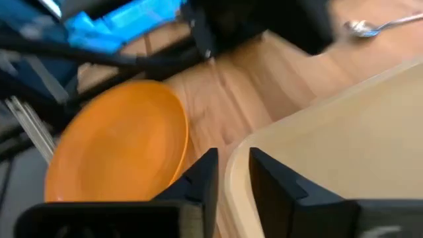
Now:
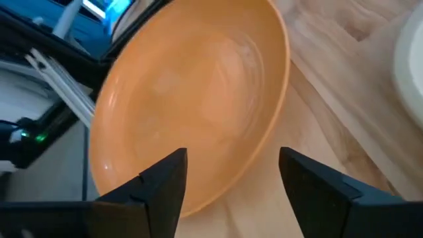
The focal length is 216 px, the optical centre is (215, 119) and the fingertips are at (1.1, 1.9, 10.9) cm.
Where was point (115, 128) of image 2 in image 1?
[69, 166]
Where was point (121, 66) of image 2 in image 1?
[81, 123]
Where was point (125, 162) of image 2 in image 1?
[74, 195]
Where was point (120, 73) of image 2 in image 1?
[80, 128]
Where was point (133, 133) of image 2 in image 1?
[83, 172]
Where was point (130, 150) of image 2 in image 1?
[79, 185]
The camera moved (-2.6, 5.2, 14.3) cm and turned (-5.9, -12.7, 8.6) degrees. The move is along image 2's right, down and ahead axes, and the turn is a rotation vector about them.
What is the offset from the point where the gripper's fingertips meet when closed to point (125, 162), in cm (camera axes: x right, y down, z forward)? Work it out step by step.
Same point in image 1: (74, 195)
Lens distortion: small, but the point shifts too little to triangulate reliably
Depth by eye ≈ 23.3 cm
Right of the camera = (x - centre x) * depth / focal length = (125 - 215) * 23.3 / 216 = -9.7 cm
Down from the camera = (y - centre y) * depth / focal length = (162 - 119) * 23.3 / 216 = 4.6 cm
From the fingertips = (right, down, depth) - fingertips = (-9.7, 4.6, 23.3) - (1.1, 1.9, 10.9) = (-10.8, 2.7, 12.4) cm
Would the fingertips close on that exact spot? no
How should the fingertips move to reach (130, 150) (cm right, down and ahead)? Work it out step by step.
Same point in image 1: (79, 185)
Lens distortion: small, but the point shifts too little to triangulate reliably
Depth by eye ≈ 24.3 cm
Right of the camera = (x - centre x) * depth / focal length = (130 - 215) * 24.3 / 216 = -9.6 cm
Down from the camera = (y - centre y) * depth / focal length = (150 - 119) * 24.3 / 216 = 3.5 cm
From the fingertips = (right, down, depth) - fingertips = (-9.6, 3.5, 24.3) - (1.1, 1.9, 10.9) = (-10.7, 1.6, 13.4) cm
Would the fingertips close on that exact spot? no
